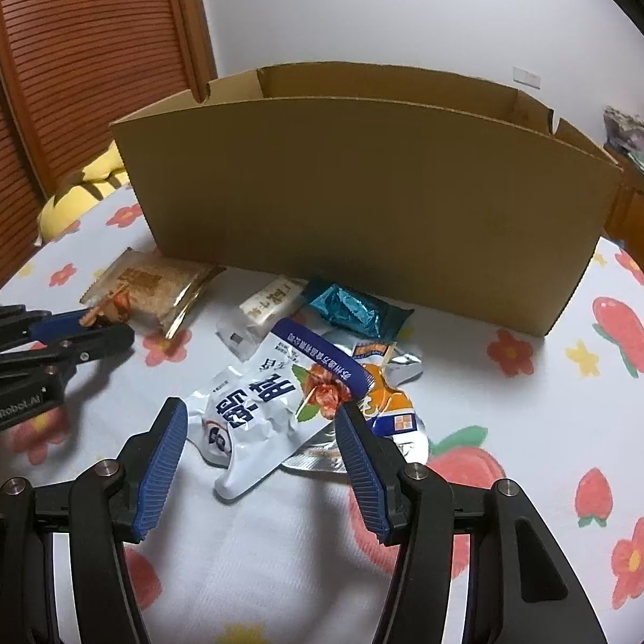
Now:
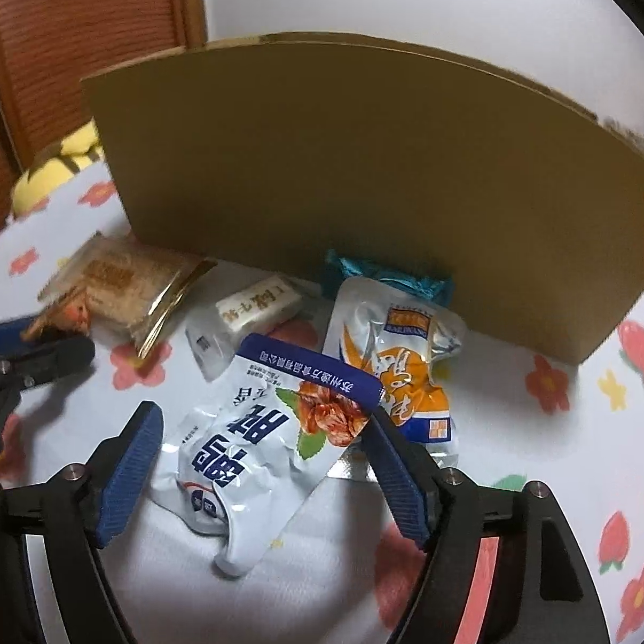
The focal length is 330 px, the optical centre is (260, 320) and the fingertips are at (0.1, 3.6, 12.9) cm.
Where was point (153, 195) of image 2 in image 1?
[175, 215]
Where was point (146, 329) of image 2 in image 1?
[171, 318]
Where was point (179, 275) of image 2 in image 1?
[196, 277]
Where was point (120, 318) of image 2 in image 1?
[152, 310]
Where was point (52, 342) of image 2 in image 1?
[103, 327]
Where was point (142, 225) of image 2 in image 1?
[166, 241]
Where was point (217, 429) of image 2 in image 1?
[241, 385]
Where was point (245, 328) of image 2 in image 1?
[268, 320]
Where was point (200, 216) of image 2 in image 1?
[213, 231]
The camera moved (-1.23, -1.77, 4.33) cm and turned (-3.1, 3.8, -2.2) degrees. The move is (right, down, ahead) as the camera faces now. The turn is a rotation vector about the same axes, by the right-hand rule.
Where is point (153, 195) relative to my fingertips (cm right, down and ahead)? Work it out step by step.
In image 1: (175, 215)
Lens distortion: too large to triangulate
Estimated depth ~ 17.5 cm
Right of the camera ~ -6.2 cm
Down from the camera ~ -7.3 cm
Offset = (right, down, depth) - fingertips = (-6.2, -7.3, 17.5) - (0.1, 3.6, 12.9) = (-6.3, -10.9, 4.6) cm
Between the fingers? no
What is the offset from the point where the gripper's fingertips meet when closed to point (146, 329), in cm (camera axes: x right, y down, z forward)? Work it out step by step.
In image 1: (171, 318)
Lens distortion: small
Without the rotation = (171, 318) rotated by (3.1, -3.8, 2.2) degrees = (147, 296)
Shift in y = 296 - 329 = -33 px
Pixels from centre = 296 - 320 = -24 px
Depth = (focal length * move down - pixels from centre * move ahead) / shift = (330 * (-1.77) - (-24) * 4.33) / (-33) = (-584.1 - (-103.92)) / (-33) = -480.18 / (-33) = 14.6 cm
Right of the camera ~ -5.3 cm
Down from the camera ~ 0.4 cm
Offset = (right, down, depth) - fingertips = (-5.3, 0.4, 14.6) - (0.1, 3.6, 12.9) = (-5.4, -3.2, 1.7) cm
Between the fingers? no
